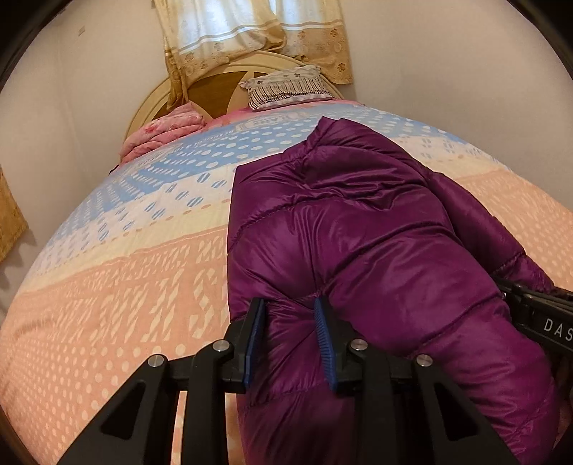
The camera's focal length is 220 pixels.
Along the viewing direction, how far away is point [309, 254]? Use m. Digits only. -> 0.127
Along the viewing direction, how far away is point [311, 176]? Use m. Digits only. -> 0.155
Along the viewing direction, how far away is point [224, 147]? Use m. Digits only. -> 0.559
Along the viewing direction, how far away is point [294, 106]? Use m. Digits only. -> 1.121
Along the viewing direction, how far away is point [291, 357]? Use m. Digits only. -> 0.104
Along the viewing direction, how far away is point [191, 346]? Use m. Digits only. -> 0.145
